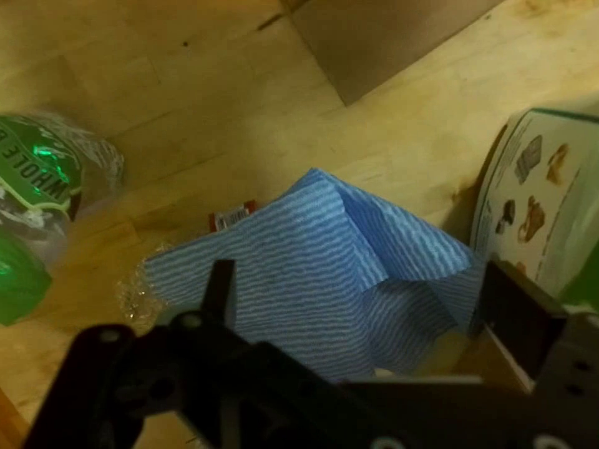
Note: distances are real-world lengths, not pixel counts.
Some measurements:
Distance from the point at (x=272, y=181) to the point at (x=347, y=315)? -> 0.129 m.
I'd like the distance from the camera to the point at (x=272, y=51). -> 0.358 m.
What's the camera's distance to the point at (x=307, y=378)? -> 0.088 m.
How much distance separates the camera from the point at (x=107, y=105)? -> 0.363 m.
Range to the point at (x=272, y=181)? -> 0.395 m.
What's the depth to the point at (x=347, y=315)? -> 0.379 m.
